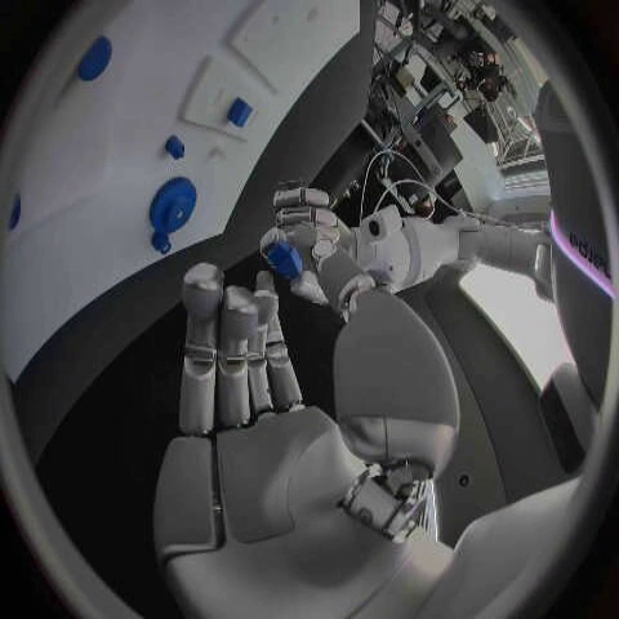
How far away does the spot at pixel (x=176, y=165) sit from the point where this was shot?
12.3 centimetres.

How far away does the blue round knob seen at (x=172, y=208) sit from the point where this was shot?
14.1 centimetres.

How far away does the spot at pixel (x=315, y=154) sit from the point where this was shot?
42.9 centimetres.

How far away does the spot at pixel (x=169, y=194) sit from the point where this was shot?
13.0 centimetres.

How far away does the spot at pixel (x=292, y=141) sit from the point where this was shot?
28.5 centimetres.

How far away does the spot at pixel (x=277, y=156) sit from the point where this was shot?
29.3 centimetres.

